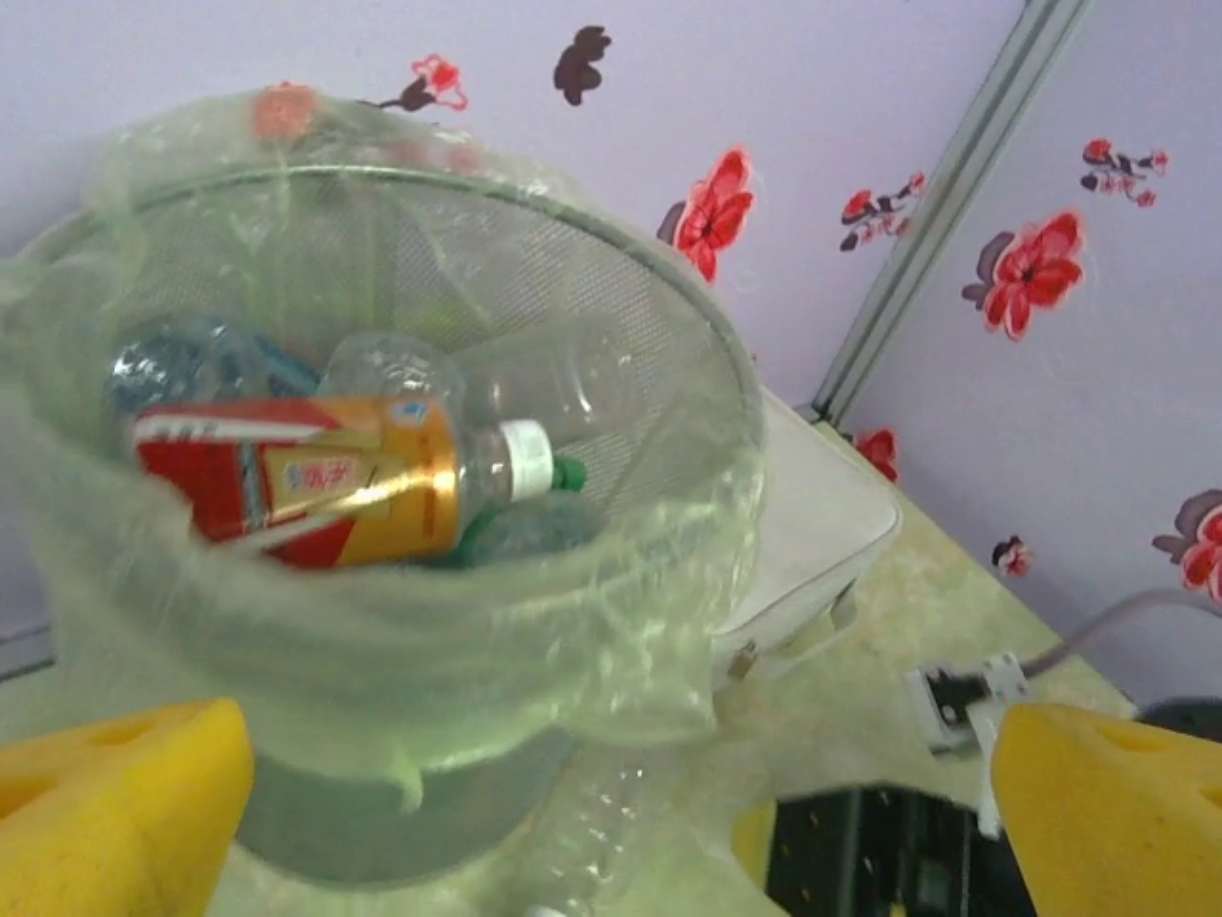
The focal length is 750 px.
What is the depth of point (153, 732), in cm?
7.8
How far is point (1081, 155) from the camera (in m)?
0.614
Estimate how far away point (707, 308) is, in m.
0.332
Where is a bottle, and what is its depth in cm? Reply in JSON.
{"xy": [384, 363], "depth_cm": 31.1}
